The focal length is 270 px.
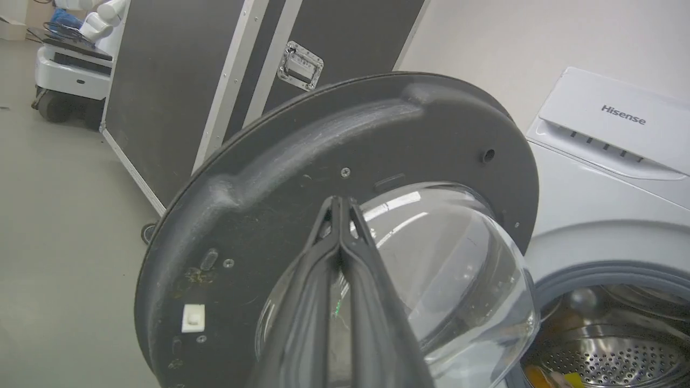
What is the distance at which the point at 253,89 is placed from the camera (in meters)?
0.591

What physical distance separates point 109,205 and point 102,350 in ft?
2.137

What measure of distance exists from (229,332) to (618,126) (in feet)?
1.795

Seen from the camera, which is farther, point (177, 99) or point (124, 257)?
point (124, 257)

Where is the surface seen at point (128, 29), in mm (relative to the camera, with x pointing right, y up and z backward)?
(-725, 539, -853)

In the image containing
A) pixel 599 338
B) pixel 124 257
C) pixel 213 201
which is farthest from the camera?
pixel 124 257

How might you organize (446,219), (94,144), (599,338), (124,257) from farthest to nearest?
(94,144), (124,257), (599,338), (446,219)

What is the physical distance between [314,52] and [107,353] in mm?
879

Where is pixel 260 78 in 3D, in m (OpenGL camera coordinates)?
(-0.183, 0.246, -0.588)

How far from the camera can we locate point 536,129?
0.423m

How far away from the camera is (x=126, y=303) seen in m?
0.692

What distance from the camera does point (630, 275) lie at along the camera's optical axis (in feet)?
1.184

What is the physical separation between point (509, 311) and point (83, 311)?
2.961ft

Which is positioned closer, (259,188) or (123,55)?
(259,188)

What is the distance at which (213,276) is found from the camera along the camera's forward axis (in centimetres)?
18.2

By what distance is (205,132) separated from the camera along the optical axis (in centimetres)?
60.7

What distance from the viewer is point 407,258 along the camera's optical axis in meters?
0.224

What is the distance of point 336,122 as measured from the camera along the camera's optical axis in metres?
0.181

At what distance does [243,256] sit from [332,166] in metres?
0.088

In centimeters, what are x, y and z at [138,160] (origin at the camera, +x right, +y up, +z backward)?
(-67.9, 9.3, -86.1)

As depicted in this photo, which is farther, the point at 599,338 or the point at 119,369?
the point at 599,338

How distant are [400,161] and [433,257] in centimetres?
9.6

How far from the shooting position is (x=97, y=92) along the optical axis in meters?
1.153
